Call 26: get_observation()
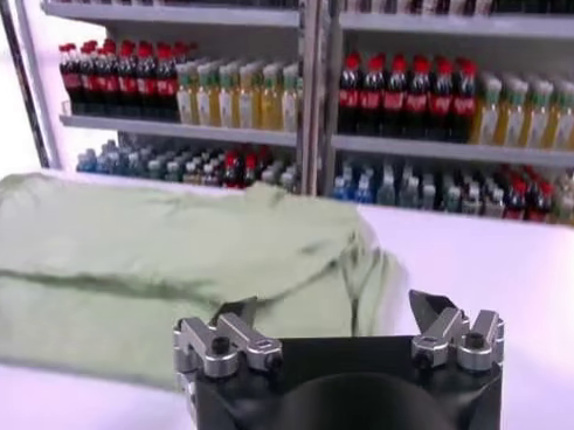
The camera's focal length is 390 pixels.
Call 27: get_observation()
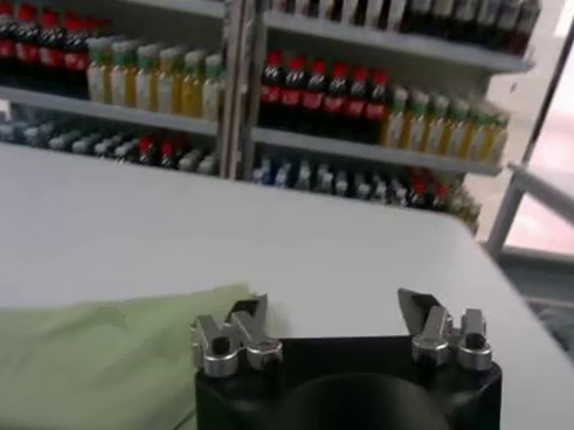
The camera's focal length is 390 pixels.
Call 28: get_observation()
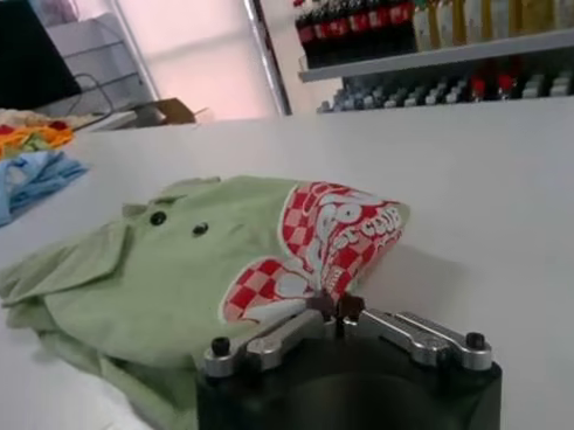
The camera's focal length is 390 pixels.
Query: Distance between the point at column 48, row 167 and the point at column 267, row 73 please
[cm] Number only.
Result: 175.3
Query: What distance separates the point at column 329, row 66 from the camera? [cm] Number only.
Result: 135.4
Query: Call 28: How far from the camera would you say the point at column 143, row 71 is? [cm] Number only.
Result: 303.1
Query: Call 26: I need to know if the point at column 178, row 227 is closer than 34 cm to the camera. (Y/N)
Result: N.
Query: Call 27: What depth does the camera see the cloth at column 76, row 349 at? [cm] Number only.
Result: 28.8
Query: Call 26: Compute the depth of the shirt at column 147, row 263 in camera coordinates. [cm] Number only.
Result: 41.9
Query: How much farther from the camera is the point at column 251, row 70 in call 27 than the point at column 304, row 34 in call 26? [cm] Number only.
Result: 18.9
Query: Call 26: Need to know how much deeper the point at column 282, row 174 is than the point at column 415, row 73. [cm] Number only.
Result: 29.3
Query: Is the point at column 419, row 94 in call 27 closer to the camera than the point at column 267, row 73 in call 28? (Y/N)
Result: Y.
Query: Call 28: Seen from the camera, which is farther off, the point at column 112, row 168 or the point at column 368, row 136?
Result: point at column 112, row 168
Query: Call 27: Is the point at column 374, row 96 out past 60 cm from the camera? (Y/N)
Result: Y.
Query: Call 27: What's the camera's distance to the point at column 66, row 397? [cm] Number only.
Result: 25.2
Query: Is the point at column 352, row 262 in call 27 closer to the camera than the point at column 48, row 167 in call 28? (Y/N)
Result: Y.
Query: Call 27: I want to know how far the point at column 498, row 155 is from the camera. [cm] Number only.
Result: 129.1
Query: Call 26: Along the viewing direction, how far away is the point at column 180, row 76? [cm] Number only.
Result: 130.9
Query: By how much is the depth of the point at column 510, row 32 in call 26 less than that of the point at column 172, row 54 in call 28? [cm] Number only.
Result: 174.5
